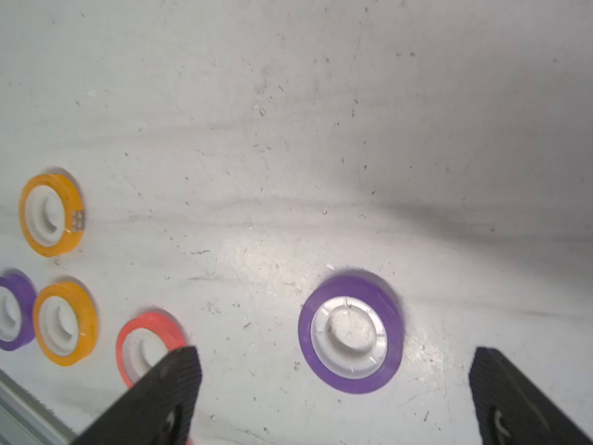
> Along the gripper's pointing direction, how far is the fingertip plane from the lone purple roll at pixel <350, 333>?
around 6.0 cm
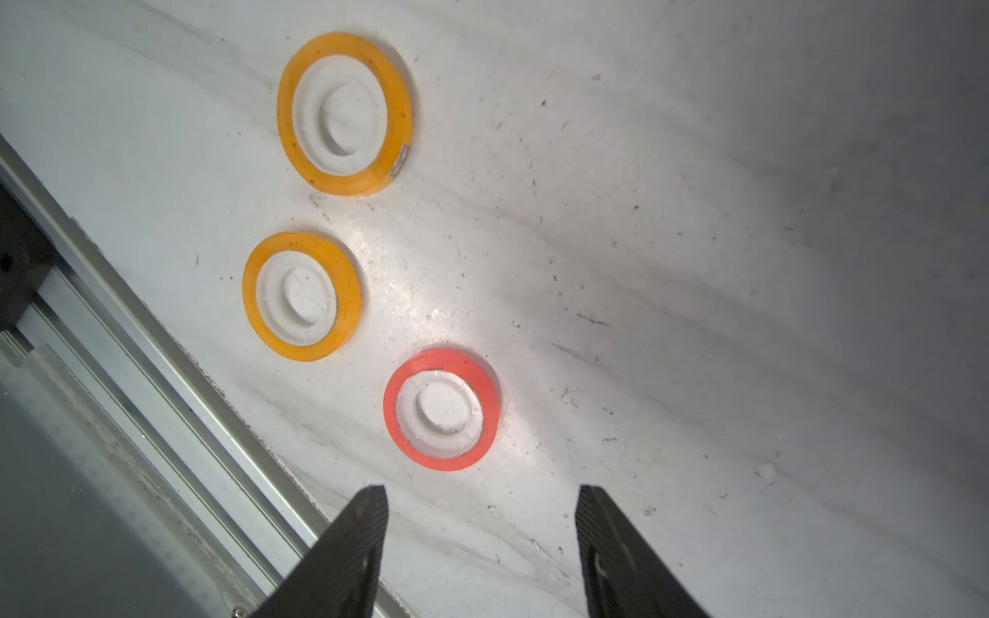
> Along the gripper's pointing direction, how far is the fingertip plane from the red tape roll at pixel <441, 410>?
around 6.0 cm
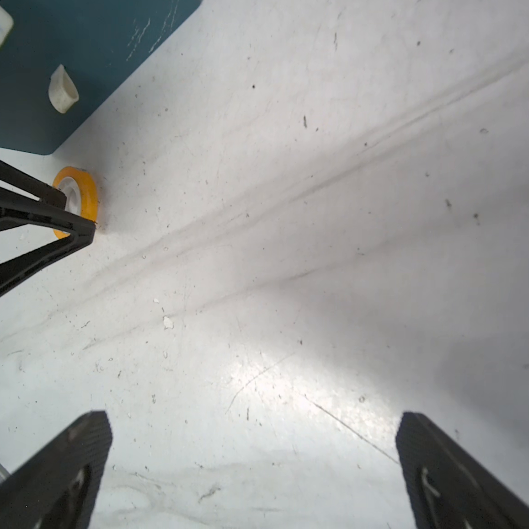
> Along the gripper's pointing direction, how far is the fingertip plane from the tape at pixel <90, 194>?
around 14.8 cm
